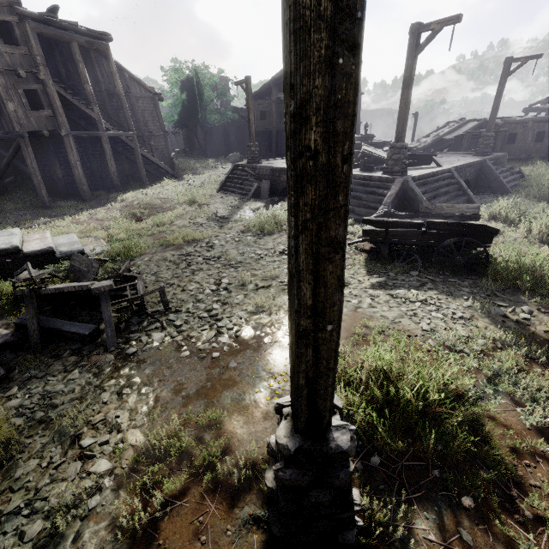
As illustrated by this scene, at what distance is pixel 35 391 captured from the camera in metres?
4.12

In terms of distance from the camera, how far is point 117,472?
3.09 meters

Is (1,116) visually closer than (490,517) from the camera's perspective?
No

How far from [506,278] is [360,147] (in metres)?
12.6

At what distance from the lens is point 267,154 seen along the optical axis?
36188mm

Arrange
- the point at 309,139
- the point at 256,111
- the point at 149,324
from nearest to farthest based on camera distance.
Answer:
the point at 309,139 < the point at 149,324 < the point at 256,111

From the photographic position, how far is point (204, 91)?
101 ft

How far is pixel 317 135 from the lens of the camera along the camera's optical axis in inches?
46.3

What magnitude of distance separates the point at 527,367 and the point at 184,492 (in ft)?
16.5

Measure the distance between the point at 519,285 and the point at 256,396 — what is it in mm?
6157

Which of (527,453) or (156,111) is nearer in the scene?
(527,453)

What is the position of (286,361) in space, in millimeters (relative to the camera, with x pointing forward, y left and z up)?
(4465, -202, -1416)

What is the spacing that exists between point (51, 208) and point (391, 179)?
18.1 metres

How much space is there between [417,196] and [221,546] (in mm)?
10762

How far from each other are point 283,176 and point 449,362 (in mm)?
13055

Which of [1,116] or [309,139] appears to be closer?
[309,139]

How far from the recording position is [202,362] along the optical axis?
453 cm

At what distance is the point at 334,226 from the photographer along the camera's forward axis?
1.37 m

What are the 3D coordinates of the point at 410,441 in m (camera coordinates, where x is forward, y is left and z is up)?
(3.23, -1.60, -1.96)

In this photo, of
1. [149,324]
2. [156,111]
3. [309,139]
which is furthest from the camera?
[156,111]

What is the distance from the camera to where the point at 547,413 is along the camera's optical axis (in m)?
3.48

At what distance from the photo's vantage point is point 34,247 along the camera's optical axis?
826 cm

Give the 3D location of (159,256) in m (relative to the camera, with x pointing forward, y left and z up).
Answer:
(8.71, 3.66, 0.59)
